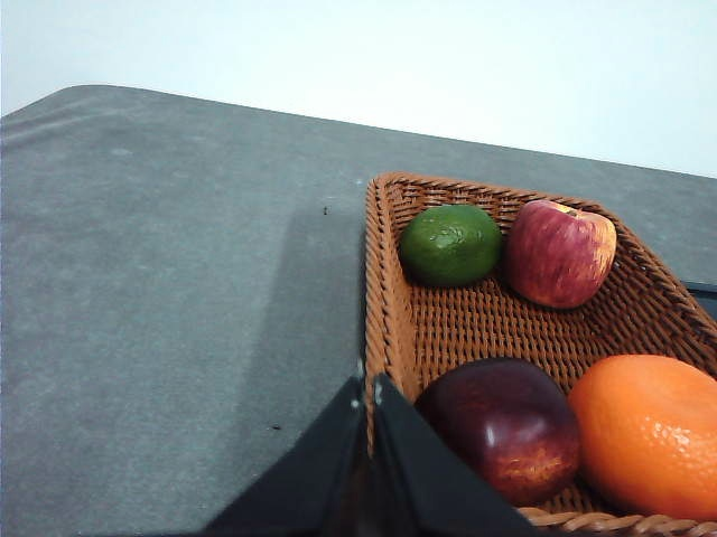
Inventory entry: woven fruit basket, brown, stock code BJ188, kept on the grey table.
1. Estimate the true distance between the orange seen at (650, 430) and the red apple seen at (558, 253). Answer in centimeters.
14.7
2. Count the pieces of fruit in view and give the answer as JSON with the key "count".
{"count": 4}
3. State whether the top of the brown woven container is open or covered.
Open, with no lid
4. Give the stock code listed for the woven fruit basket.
The stock code for the woven fruit basket is BJ188.
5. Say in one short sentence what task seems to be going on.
The gripper seems to be putting fruit into a basket or taking it out.
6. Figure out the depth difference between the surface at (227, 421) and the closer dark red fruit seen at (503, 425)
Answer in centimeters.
6.3
